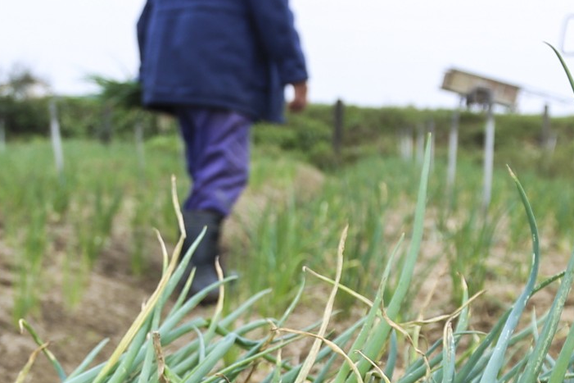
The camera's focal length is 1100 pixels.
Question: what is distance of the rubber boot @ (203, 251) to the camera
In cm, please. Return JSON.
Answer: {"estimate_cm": 402}

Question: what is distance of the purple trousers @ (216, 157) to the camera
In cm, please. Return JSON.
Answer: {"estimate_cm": 407}

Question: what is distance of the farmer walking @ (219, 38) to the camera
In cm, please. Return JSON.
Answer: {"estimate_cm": 399}

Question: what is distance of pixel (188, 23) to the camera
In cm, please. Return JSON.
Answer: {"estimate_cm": 398}

